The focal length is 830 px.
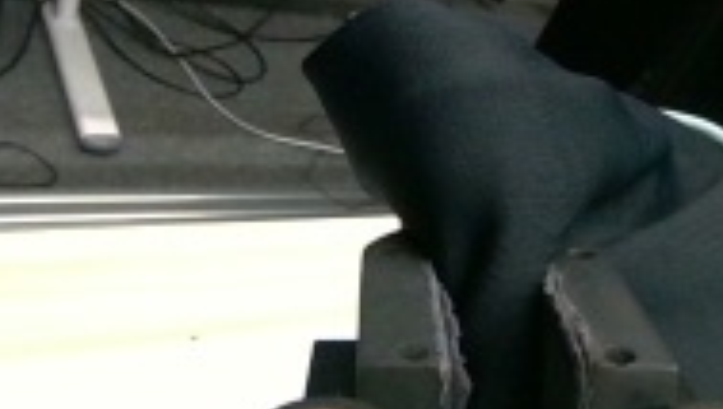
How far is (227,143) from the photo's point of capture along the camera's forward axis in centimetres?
166.1

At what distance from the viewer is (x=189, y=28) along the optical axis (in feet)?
6.197

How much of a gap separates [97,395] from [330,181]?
1301 mm

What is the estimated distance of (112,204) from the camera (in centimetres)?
143.8

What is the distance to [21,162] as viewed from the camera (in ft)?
4.710

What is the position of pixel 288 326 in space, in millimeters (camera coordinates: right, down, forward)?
(-40, 70, 470)

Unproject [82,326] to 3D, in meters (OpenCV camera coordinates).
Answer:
(-0.146, 0.065, 0.441)

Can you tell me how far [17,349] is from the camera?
415 millimetres

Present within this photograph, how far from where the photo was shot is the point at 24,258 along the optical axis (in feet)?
1.512

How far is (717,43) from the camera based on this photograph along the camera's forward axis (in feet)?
5.360

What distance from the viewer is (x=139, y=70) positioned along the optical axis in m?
1.724

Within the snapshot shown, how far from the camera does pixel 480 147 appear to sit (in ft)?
0.305

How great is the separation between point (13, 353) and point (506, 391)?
14.59 inches

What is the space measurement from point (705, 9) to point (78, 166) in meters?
1.211

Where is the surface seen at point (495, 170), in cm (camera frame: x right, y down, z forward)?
(1.5, -0.4, 9.2)
